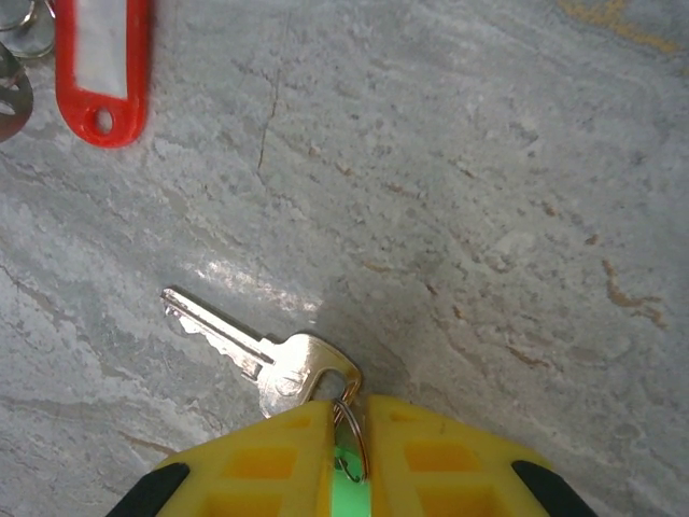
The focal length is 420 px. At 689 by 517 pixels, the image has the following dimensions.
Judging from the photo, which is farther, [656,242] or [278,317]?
[278,317]

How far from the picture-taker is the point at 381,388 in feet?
0.306

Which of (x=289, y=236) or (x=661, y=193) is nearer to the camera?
(x=661, y=193)

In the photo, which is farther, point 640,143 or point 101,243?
point 101,243

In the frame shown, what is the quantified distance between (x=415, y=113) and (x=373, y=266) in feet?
0.102

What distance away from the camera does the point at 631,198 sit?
73 mm

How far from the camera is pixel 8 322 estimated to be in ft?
0.395

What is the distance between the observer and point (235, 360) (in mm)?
102

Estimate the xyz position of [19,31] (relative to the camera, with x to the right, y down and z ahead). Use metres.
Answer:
(-0.077, -0.054, 0.099)

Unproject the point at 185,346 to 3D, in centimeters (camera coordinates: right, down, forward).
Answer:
(-4.0, 2.2, 10.5)

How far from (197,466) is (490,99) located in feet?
0.258

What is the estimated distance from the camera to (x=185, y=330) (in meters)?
0.104

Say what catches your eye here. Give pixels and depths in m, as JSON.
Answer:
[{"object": "green tag", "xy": [347, 485], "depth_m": 0.099}, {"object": "silver key", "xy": [264, 355], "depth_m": 0.099}]

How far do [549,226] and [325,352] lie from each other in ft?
0.174

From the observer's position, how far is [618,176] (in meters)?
0.073

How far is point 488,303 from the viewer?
0.083m

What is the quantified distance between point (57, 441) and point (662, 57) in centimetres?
17.4

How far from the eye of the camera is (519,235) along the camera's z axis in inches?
3.11
